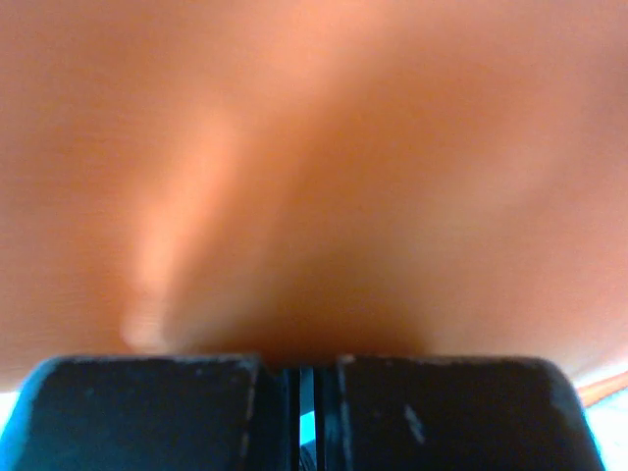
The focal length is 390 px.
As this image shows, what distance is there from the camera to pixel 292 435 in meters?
0.064

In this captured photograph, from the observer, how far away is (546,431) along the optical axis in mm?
31

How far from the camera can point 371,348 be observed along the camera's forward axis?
0.262 ft

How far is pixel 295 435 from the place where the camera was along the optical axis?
0.209 ft

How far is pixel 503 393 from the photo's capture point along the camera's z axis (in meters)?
0.033

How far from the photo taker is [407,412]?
1.25 inches

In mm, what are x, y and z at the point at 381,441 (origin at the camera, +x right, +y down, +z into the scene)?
(6, 16, 31)

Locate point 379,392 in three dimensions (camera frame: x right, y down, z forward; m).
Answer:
(0.006, 0.013, 0.033)

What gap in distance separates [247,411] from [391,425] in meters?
0.012

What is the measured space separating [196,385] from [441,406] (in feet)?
0.069

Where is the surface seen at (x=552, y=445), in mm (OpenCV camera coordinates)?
(19, 17, 30)

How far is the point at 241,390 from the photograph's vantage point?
3.4 centimetres

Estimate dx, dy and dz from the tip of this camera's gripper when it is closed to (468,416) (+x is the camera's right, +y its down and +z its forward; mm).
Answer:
(15, -3, -118)

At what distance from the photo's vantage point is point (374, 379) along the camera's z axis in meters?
0.034

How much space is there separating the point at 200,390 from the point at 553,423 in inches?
1.17

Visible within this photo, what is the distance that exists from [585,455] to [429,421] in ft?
0.040

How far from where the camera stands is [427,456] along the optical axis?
30 millimetres
